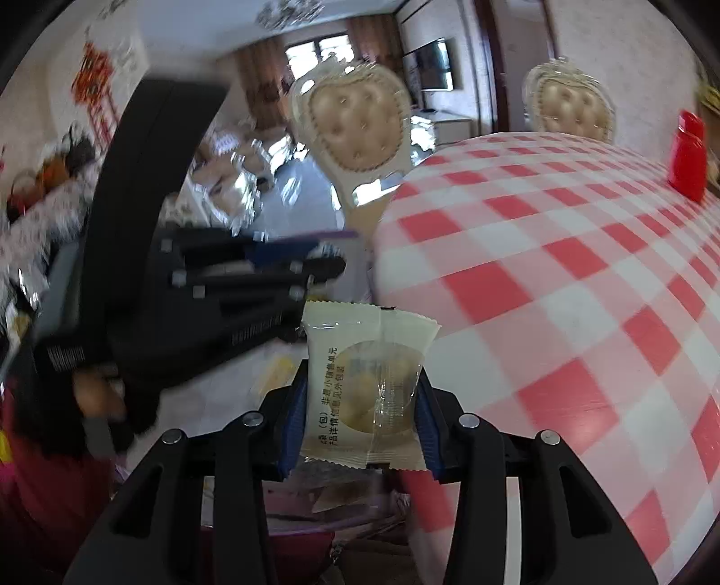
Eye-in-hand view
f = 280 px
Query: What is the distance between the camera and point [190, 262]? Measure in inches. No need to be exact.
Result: About 6in.
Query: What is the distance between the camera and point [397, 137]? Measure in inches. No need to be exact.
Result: About 40in.
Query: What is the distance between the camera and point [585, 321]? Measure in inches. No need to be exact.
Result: About 6in.
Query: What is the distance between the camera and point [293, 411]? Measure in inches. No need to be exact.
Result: About 3in.
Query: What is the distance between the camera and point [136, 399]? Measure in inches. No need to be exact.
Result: About 3in.
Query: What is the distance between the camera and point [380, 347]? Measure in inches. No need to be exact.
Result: About 4in.
